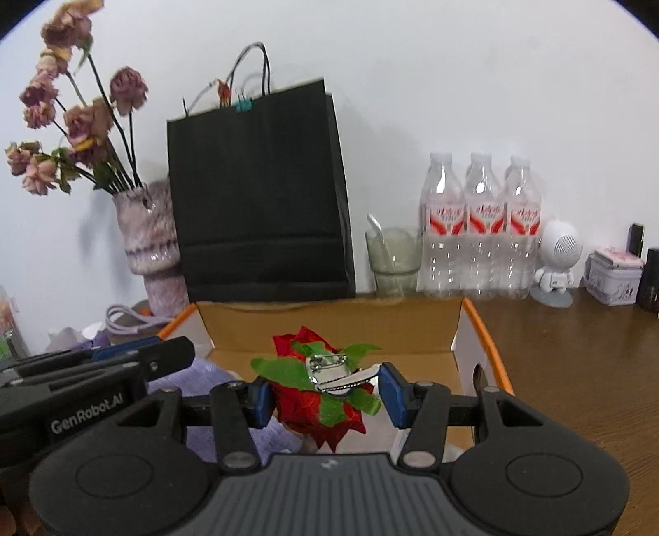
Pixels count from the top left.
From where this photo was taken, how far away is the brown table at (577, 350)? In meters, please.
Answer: 0.298
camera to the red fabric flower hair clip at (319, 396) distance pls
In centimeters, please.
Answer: 11.6
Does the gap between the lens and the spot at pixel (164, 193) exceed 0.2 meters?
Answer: Yes
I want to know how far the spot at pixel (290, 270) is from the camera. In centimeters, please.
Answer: 41.7
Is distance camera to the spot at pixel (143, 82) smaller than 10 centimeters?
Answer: No
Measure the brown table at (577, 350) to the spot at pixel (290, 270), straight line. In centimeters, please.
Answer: 40.9
